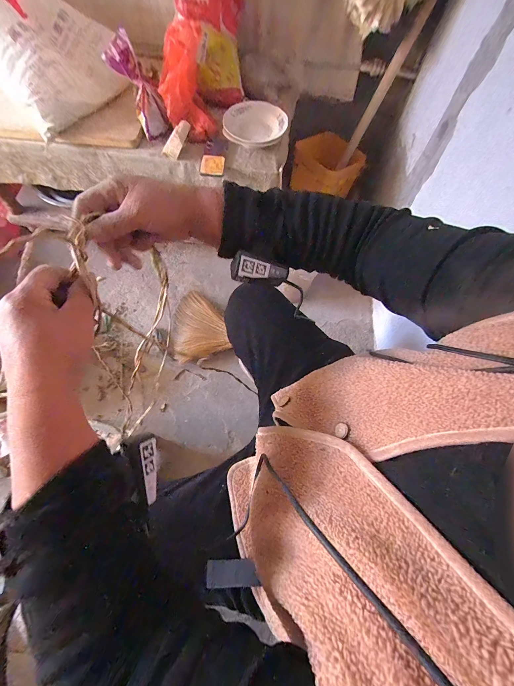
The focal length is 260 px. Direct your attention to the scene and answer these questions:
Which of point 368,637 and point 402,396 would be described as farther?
point 402,396

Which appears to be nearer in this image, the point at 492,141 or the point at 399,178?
the point at 492,141

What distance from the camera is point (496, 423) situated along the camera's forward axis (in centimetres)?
16.7

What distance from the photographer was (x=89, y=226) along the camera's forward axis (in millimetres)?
265

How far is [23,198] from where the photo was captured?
1232mm

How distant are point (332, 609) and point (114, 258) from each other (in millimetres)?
347

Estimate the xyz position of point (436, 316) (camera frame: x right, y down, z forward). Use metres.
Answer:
(0.199, -0.030, 0.291)

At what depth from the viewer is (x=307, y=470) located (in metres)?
0.27

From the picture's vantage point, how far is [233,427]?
37.06 inches

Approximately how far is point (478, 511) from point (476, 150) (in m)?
0.87

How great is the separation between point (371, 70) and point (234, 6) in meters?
0.61

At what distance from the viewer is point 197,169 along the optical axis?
884mm

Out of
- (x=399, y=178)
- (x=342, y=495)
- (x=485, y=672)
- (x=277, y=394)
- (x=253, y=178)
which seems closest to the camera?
(x=485, y=672)

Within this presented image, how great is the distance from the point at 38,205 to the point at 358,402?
5.533 feet

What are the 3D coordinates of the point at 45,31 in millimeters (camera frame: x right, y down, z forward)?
(-783, -1153, 968)

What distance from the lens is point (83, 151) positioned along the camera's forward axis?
0.93m

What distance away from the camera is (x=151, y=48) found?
3.860 feet

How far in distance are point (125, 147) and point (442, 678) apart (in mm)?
1259

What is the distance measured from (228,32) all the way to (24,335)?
146.1cm

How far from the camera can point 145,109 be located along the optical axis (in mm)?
886

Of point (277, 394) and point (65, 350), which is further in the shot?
point (277, 394)

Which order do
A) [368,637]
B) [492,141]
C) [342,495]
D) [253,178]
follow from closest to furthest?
[368,637] < [342,495] < [492,141] < [253,178]

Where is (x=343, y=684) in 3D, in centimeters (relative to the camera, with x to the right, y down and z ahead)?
(4.2, 16.7, 12.8)
